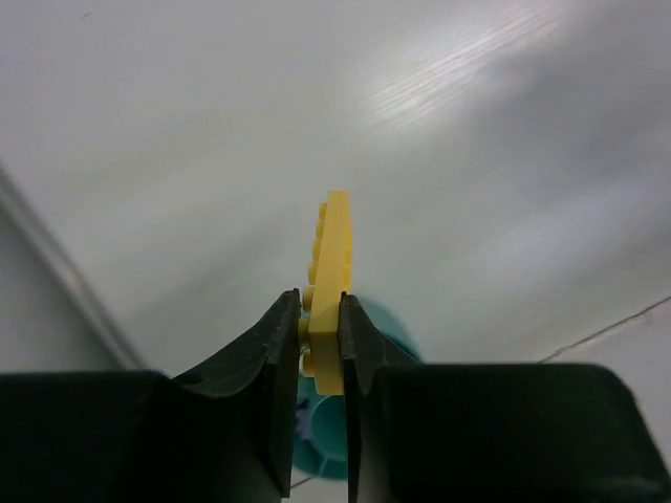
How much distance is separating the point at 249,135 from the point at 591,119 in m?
0.321

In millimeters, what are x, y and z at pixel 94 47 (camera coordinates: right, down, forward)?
(-211, -176, 351)

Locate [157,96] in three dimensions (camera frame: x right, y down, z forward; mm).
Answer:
(-161, -138, 362)

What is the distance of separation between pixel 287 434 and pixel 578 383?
81mm

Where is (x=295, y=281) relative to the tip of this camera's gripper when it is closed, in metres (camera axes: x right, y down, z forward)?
(-0.037, 0.010, 0.258)

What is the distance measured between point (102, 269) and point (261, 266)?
0.154 meters

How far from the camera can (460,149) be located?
0.385m

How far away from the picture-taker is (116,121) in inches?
14.38

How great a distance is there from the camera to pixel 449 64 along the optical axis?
36.7 centimetres

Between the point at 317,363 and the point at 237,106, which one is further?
the point at 237,106

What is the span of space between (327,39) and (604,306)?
38.5 centimetres

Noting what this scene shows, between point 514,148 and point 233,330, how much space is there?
327 mm

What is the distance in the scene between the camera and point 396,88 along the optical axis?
0.370 metres

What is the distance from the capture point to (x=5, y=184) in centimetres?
37.6

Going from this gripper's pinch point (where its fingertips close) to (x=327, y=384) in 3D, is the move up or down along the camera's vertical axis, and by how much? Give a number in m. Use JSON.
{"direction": "down", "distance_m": 0.025}

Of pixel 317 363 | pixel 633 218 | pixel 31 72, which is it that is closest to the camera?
pixel 317 363

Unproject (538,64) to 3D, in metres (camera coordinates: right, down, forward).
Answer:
(0.181, -0.171, 0.370)

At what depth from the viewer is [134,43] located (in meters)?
0.351

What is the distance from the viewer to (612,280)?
422mm

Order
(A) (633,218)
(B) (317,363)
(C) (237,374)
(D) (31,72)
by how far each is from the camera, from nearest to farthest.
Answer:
1. (C) (237,374)
2. (B) (317,363)
3. (D) (31,72)
4. (A) (633,218)

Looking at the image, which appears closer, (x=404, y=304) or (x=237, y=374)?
(x=237, y=374)

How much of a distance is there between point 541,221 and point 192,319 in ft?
1.184

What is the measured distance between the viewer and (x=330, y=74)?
1.197 feet

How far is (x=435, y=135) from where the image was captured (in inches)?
15.00

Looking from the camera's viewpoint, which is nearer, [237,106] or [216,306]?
[237,106]

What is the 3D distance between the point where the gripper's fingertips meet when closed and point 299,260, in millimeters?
256

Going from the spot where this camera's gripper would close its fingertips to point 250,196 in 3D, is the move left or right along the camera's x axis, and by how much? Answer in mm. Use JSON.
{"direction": "left", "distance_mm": 77}
